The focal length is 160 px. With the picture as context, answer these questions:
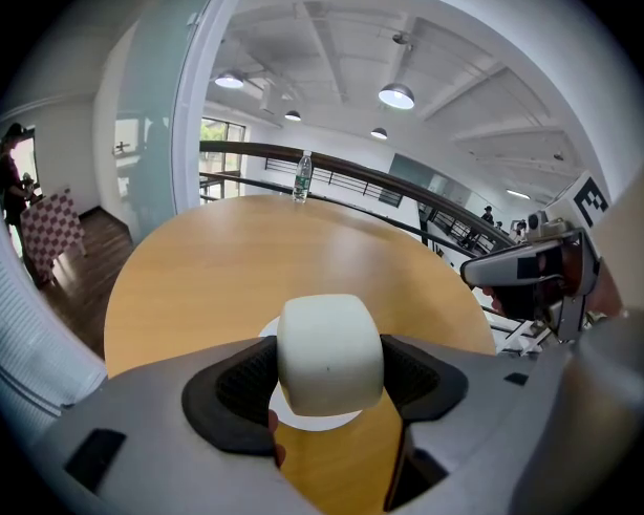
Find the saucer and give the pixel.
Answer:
(327, 421)

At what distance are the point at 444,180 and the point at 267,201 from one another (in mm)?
7157

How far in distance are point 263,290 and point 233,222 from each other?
0.274 metres

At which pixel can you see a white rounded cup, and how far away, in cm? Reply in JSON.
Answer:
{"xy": [330, 350], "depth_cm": 6.5}

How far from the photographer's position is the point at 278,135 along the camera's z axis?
543.9 cm

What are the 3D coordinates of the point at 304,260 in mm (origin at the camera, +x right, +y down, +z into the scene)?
(-38, 7, 346)

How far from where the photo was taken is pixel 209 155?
3.619m

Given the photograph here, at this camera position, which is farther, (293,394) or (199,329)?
(199,329)

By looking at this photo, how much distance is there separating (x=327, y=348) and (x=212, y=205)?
2.027 ft

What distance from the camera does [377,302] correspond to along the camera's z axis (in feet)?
0.941

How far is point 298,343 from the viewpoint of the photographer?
0.221 feet

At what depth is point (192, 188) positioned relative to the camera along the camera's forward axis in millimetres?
798

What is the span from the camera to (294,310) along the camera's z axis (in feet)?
0.267

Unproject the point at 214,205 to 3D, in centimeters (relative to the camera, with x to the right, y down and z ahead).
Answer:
(-38.4, -18.8, 49.2)

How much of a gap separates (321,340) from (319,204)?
0.750m

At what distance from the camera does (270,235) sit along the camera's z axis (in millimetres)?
402

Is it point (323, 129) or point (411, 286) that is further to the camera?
point (323, 129)

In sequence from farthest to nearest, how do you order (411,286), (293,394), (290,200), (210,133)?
(210,133)
(290,200)
(411,286)
(293,394)

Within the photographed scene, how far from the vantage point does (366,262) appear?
1.306 feet
